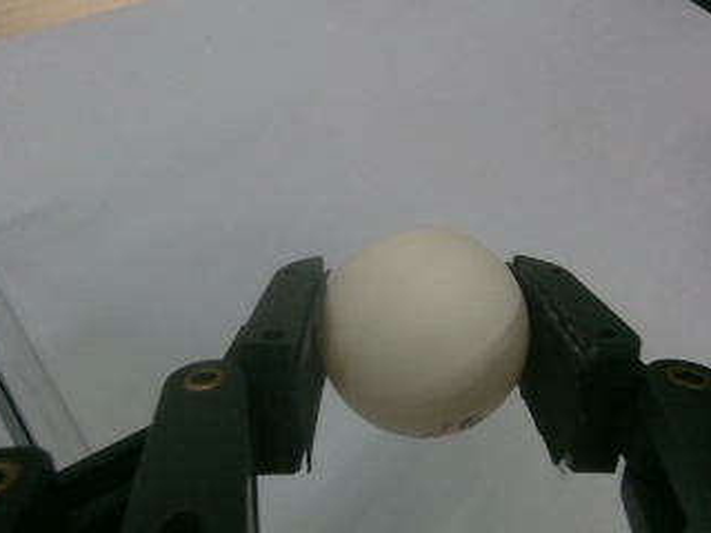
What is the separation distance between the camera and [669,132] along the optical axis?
33.5 centimetres

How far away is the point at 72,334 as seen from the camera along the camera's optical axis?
20.3 cm

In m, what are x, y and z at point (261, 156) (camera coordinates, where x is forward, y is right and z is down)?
(0.265, -0.051, -0.060)

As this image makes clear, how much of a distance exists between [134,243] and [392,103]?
6.83 inches

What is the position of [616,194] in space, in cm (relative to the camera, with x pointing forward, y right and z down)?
(29.5, 16.3, -4.5)

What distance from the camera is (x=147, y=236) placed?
231 millimetres

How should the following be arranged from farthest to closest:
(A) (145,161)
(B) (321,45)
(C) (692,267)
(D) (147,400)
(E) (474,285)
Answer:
1. (B) (321,45)
2. (C) (692,267)
3. (A) (145,161)
4. (D) (147,400)
5. (E) (474,285)

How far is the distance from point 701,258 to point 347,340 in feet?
0.935

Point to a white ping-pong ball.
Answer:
[423,332]

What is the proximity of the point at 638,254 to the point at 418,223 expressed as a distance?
0.132 m

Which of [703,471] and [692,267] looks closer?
[703,471]

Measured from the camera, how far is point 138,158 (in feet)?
0.826

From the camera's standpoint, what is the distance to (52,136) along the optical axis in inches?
9.83

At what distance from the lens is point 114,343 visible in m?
0.204

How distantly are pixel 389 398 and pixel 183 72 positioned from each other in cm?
27.0

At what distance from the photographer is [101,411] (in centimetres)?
19.0

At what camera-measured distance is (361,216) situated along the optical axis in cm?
25.5

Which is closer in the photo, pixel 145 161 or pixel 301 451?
pixel 301 451
